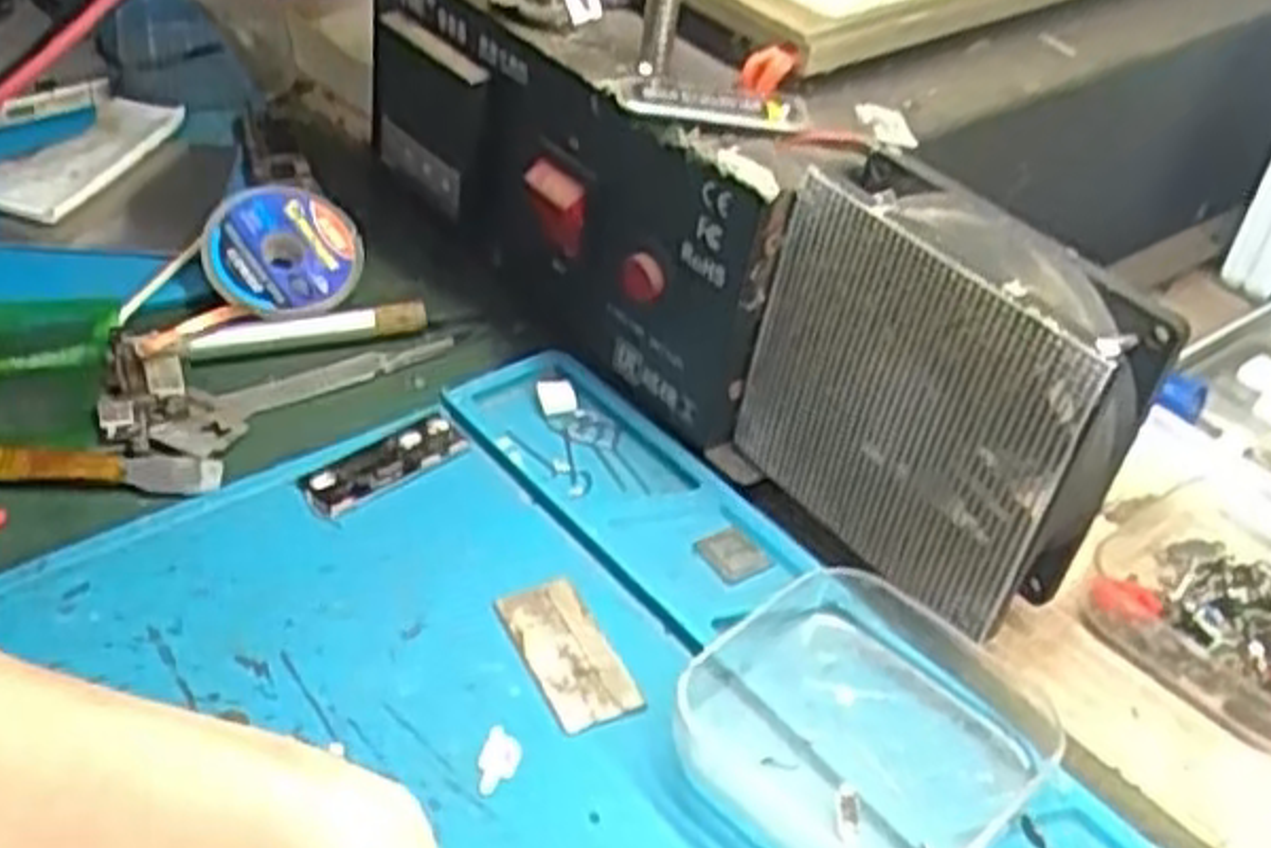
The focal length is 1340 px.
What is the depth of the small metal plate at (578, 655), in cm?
29.3
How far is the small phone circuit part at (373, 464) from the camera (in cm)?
33.5
